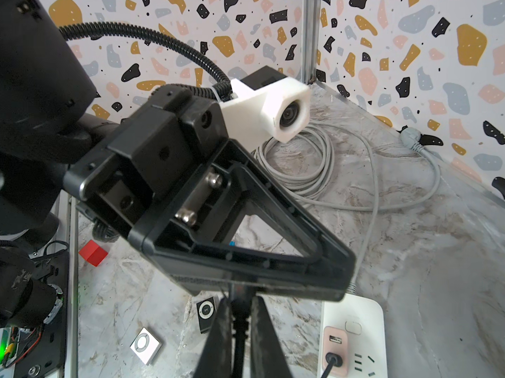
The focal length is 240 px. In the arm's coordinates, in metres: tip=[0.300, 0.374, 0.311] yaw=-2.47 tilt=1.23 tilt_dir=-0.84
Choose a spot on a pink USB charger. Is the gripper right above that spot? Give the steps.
Pink USB charger: pixel (336, 349)
Spot straight below the gripper: (243, 309)
Gap right in the image: about 0.069 m
Gap up in the image: about 0.021 m (as if seen from straight overhead; perspective puts the point's pixel below the landing spot)
Image right, in the arm's axes = (cos(yaw), sin(yaw)) = (cos(-2.47), sin(-2.47)) = (-0.783, -0.622)
Image up, in the arm's axes = (-sin(yaw), cos(yaw)) = (0.622, -0.783)
Move = gap right * image right + gap up * image up = 0.069 * (-0.783, -0.622) + 0.021 * (0.622, -0.783) = (-0.041, -0.059) m
New position = tip + move = (0.300, 0.374) + (-0.041, -0.059) = (0.259, 0.315) m
Length of the move = sqrt((-0.041)^2 + (-0.059)^2) = 0.072 m
Lined up (within 0.02 m)? 0.072 >= 0.02, so no
